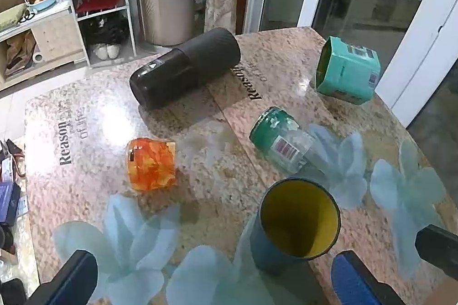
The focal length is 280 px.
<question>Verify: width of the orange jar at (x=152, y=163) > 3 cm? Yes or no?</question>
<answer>yes</answer>
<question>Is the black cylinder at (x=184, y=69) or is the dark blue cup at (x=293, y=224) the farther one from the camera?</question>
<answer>the black cylinder</answer>
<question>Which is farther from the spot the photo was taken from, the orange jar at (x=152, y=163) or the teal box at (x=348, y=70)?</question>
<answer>the teal box</answer>
